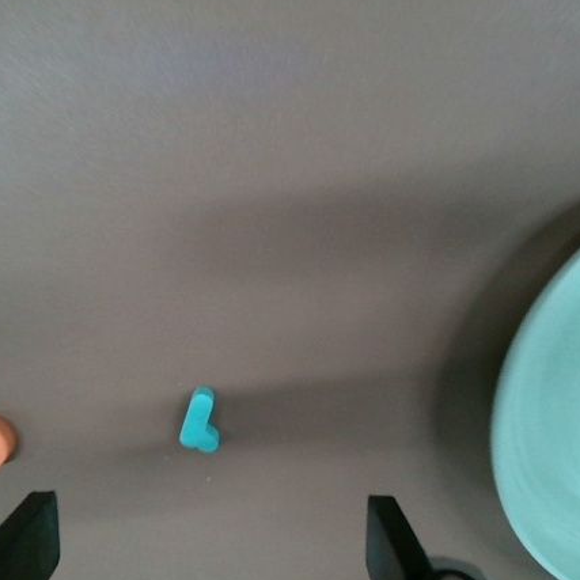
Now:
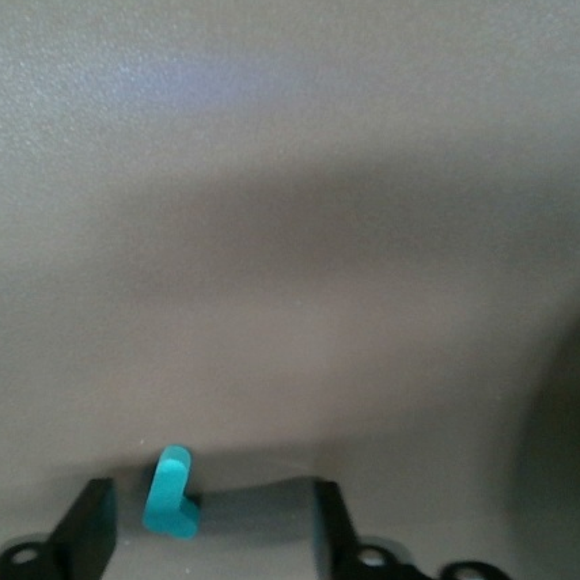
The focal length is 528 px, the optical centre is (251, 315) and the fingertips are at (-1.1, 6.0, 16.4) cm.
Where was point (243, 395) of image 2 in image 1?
[251, 351]
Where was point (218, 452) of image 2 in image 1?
[232, 391]
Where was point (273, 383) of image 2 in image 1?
[271, 343]
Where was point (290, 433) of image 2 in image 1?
[282, 378]
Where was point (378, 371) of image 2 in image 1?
[342, 336]
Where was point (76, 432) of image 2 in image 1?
[134, 376]
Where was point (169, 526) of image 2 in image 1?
[198, 442]
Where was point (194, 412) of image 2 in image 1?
[217, 363]
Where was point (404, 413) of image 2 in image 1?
[359, 366]
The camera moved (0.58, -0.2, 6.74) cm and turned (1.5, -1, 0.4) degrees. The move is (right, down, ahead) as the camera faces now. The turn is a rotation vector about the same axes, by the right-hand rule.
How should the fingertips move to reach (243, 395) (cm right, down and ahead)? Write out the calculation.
In image 1: (251, 351)
Lens distortion: small
Without the rotation = (251, 351) rotated by (-1.5, 1, -0.4) degrees = (261, 365)
Disparity in y = 365 − 395 = -30 px
Pixels from centre = 365 − 315 = 50 px
Depth = (focal length × move down − pixels from centre × move ahead) ÷ disparity = (528 × (-0.2) − 50 × 6.74) ÷ (-30) = (-105.6 − 337) ÷ (-30) = -442.6 ÷ (-30) = 14.8 cm
Right of the camera = (x − centre x) × depth ÷ focal length = (243 − 251) × 14.8 ÷ 528 = -0.2 cm
Down from the camera = (y − centre y) × depth ÷ focal length = (395 − 315) × 14.8 ÷ 528 = 2.2 cm
Offset = (right, down, depth) − fingertips = (-0.2, 2.2, 14.8) − (-1.1, 6.0, 16.4) = (0.9, -3.8, -1.6) cm
Would the fingertips close on that exact spot? no
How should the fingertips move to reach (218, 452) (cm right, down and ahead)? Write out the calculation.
In image 1: (232, 391)
Lens distortion: small
Without the rotation = (232, 391) rotated by (-1.5, 1, -0.4) degrees = (242, 405)
Disparity in y = 405 − 452 = -47 px
Pixels from centre = 405 − 315 = 90 px
Depth = (focal length × move down − pixels from centre × move ahead) ÷ disparity = (528 × (-0.2) − 90 × 6.74) ÷ (-47) = (-105.6 − 606.6) ÷ (-47) = -712.2 ÷ (-47) = 15.2 cm
Right of the camera = (x − centre x) × depth ÷ focal length = (218 − 251) × 15.2 ÷ 528 = -0.9 cm
Down from the camera = (y − centre y) × depth ÷ focal length = (452 − 315) × 15.2 ÷ 528 = 3.9 cm
Offset = (right, down, depth) − fingertips = (-0.9, 3.9, 15.2) − (-1.1, 6.0, 16.4) = (0.2, -2.1, -1.2) cm
Would the fingertips close on that exact spot? no
